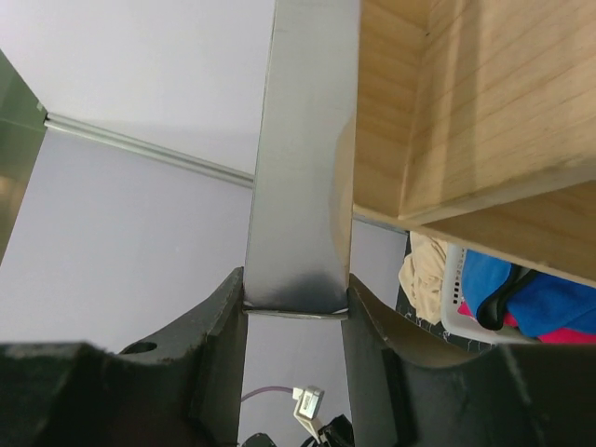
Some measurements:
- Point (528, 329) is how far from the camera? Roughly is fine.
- 16in
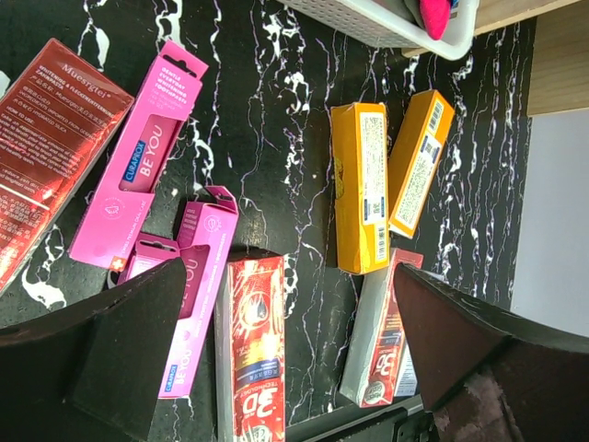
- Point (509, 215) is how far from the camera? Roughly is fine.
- 27in
